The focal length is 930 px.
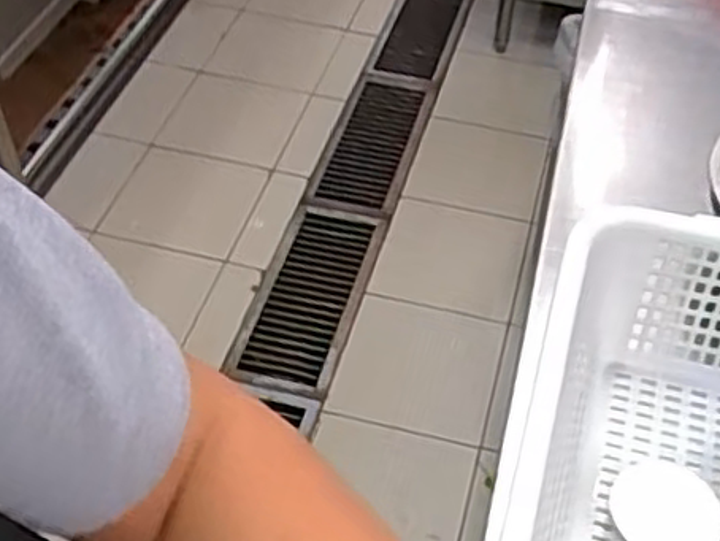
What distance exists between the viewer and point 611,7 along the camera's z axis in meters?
1.077

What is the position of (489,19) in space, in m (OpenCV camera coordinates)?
(0.363, -0.701, 2.622)

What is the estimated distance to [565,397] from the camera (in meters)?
0.719

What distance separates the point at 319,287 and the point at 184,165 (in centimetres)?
51.0

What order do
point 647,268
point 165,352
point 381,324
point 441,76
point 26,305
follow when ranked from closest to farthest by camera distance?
1. point 26,305
2. point 165,352
3. point 647,268
4. point 381,324
5. point 441,76

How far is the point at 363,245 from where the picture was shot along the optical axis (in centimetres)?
204.2

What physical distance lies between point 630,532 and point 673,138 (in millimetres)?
447

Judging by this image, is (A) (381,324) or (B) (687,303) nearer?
(B) (687,303)

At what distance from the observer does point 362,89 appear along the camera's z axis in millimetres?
2389

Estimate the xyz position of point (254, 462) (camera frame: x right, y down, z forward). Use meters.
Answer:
(-0.036, 0.067, 0.320)

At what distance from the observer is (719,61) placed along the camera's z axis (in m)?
1.015

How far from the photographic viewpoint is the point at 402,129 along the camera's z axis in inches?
89.64

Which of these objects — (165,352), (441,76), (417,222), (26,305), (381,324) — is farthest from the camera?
(441,76)

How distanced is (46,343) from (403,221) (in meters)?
1.828

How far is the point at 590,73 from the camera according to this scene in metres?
0.991

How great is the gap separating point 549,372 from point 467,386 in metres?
1.016

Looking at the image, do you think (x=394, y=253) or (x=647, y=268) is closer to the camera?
(x=647, y=268)

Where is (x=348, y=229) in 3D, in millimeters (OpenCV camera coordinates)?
(-26, -91, 2079)

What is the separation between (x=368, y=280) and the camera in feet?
6.450

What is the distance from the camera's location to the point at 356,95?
239.1 centimetres

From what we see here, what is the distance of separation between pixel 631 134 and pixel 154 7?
1.748 m

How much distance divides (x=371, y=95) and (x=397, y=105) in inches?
3.09
